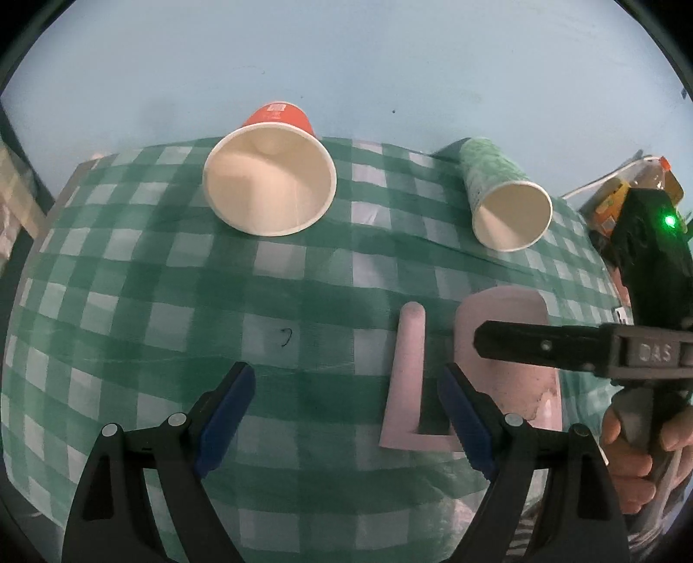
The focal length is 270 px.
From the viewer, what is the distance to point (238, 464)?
118 millimetres

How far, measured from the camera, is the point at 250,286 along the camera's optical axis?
0.553ft

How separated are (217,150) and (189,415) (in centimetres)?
13.6

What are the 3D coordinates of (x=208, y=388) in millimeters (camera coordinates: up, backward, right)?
(-56, -134, -79)

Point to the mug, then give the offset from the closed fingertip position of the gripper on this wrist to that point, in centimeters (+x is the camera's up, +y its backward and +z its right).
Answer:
(506, 312), offset (2.3, -1.1, 9.9)

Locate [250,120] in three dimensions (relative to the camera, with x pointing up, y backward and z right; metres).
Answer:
(0.120, -0.150, -0.066)

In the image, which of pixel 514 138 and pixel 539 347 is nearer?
pixel 539 347

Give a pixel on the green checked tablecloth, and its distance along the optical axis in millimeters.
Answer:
(216,303), 158 millimeters

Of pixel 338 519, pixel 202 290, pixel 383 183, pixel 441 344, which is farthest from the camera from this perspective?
pixel 383 183

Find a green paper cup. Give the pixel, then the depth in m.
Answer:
(502,199), 0.236 m

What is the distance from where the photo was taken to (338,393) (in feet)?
0.494

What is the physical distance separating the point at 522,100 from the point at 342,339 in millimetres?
343

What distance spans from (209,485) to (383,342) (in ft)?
0.472

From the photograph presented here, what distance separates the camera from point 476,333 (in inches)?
4.63

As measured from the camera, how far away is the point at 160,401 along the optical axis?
0.399ft

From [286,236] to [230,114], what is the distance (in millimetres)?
168

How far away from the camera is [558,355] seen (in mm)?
81

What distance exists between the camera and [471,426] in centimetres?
7.3

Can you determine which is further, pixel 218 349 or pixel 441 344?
pixel 441 344

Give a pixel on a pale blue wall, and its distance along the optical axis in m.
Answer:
[347,65], 0.188 m

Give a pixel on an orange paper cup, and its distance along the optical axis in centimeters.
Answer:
[268,181], 19.1 centimeters

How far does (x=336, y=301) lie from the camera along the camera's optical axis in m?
0.178
